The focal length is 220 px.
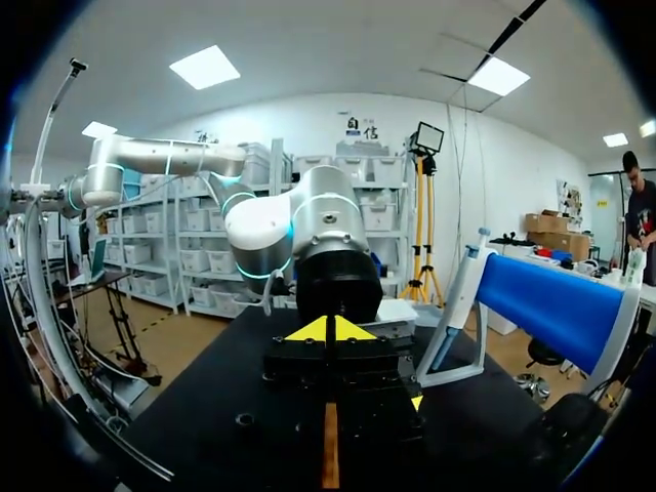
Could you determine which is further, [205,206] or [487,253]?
[205,206]

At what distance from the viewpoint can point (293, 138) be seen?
228.5 centimetres

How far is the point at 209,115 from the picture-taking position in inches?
89.57

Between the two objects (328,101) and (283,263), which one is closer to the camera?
(283,263)

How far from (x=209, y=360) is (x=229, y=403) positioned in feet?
0.503

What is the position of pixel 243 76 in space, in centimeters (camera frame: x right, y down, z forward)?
(-95.9, -176.2, 168.5)

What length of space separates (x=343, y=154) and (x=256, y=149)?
95.5cm

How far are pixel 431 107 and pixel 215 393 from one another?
312.0cm

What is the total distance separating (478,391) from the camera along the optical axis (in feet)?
0.855

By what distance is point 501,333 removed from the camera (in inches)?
57.39

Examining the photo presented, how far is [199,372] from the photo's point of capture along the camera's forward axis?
0.333 meters

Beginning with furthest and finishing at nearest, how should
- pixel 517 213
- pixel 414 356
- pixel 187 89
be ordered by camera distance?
pixel 517 213 > pixel 187 89 > pixel 414 356

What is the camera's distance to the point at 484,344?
303 mm

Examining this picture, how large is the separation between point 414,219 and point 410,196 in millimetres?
245

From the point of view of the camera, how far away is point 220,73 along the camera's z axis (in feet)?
4.912

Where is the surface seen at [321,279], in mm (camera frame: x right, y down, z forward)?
(-7, 26, 143)

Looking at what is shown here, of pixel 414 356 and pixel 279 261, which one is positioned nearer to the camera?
pixel 279 261

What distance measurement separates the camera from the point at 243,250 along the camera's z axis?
0.289 metres

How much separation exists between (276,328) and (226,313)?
5.637ft

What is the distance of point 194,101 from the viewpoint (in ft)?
6.317

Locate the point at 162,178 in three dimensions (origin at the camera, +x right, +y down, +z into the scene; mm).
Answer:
(-1958, -705, 1846)

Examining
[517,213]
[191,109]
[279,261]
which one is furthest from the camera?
[517,213]

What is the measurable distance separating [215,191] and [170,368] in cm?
152.8
